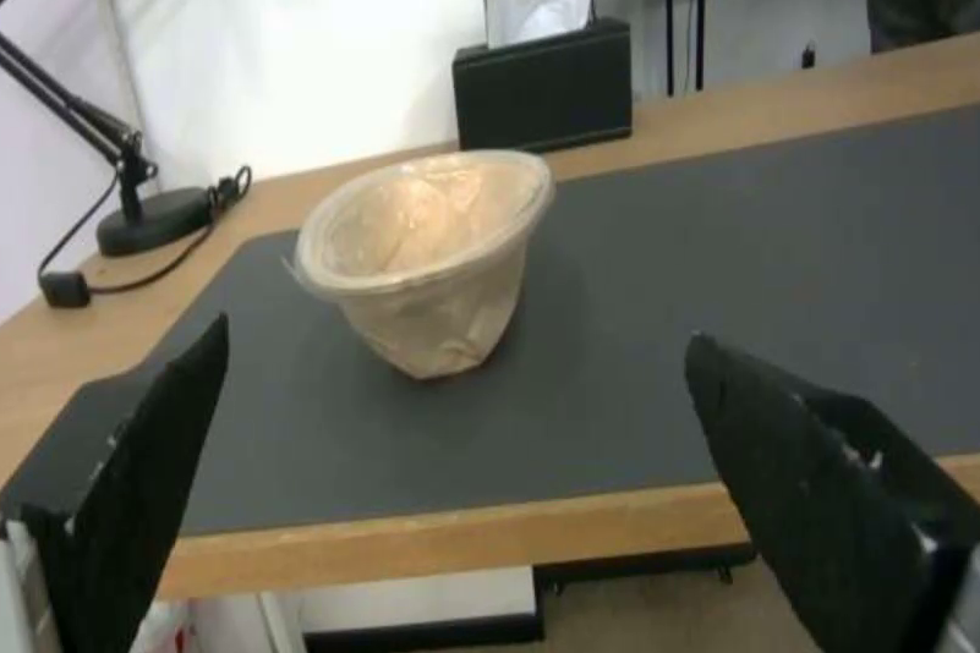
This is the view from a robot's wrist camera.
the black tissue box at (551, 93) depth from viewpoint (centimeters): 67.3
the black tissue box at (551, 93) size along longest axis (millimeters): 195
